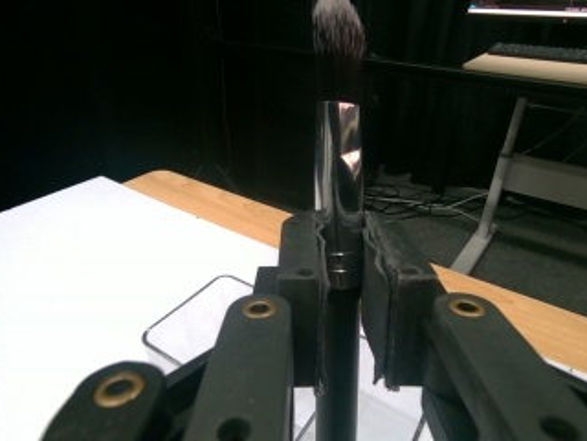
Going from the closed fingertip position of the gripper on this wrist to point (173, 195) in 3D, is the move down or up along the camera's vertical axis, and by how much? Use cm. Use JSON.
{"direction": "up", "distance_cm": 4.2}

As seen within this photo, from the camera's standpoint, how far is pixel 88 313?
1.145 feet

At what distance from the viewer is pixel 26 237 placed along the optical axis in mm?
450

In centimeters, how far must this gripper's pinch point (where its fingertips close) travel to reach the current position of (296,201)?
167.3

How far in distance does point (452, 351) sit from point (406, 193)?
81.79 inches

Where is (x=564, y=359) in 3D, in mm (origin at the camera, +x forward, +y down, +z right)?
(332, 119, 232)

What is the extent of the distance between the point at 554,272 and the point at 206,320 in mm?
1679

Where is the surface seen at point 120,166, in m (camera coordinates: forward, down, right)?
(1.238, -0.166, -0.531)

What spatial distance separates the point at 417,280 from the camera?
7.1cm

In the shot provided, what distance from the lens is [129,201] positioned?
0.53 meters

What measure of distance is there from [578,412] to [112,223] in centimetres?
49.8

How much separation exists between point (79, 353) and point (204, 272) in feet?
0.42

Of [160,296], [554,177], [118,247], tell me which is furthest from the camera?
[554,177]

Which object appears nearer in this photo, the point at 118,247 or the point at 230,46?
the point at 118,247

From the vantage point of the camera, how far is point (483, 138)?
1857 mm

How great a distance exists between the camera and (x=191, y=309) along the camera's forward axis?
8.40 inches

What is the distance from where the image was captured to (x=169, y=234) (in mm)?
459

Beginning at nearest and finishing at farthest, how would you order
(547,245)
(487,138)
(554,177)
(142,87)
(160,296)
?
(160,296), (142,87), (554,177), (547,245), (487,138)

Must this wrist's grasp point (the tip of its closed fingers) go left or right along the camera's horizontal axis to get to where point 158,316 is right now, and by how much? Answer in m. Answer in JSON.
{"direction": "left", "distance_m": 0.128}

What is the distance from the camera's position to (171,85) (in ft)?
4.28

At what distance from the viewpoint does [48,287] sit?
14.90 inches

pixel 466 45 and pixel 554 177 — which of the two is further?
pixel 466 45

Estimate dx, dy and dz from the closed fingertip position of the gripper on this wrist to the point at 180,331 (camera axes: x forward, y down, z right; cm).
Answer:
(9.4, 5.1, -7.0)

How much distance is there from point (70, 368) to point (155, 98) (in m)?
1.12

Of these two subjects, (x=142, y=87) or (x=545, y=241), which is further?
(x=545, y=241)

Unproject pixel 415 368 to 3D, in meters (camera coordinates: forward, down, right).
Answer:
(0.075, 0.028, 0.023)

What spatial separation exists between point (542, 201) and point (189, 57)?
1711mm
